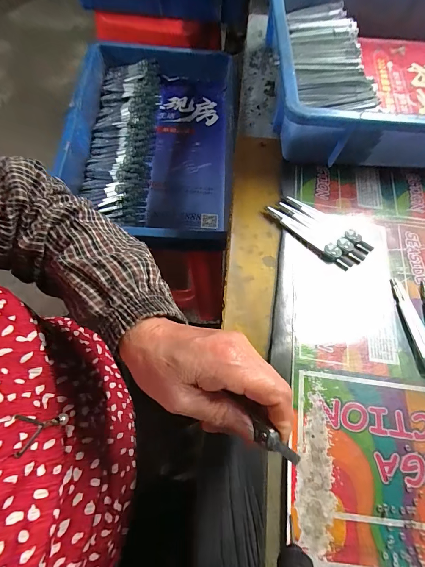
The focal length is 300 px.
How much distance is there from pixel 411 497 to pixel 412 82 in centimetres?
51.3

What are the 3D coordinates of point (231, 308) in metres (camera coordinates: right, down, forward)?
(0.019, 0.024, 0.292)

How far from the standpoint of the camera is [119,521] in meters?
0.30

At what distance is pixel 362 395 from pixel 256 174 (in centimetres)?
26.2

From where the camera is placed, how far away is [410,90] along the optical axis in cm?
42.3

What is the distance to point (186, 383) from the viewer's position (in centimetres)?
18.8

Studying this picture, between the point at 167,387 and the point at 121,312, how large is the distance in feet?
0.21

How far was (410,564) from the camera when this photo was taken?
22.5 cm

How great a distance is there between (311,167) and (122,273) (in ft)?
0.88

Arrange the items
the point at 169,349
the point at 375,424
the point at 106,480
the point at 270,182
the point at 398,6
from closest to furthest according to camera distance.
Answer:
the point at 169,349, the point at 375,424, the point at 106,480, the point at 270,182, the point at 398,6

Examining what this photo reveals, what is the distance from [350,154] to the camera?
345 mm

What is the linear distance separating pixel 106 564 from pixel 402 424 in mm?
304

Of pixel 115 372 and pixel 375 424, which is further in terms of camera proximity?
pixel 115 372

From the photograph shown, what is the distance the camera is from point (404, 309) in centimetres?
30.0

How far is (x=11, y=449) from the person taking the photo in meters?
0.20

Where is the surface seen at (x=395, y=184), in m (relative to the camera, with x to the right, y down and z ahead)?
(0.222, -0.120, 0.361)

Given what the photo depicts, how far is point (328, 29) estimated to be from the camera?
397 millimetres

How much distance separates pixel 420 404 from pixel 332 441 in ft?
0.30

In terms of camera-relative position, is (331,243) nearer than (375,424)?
No

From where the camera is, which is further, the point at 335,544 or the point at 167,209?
the point at 167,209

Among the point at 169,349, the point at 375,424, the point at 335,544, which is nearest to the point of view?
the point at 169,349

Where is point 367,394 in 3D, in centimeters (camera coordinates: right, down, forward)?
(14.0, 10.0, 26.9)

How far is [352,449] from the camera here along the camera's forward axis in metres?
0.25
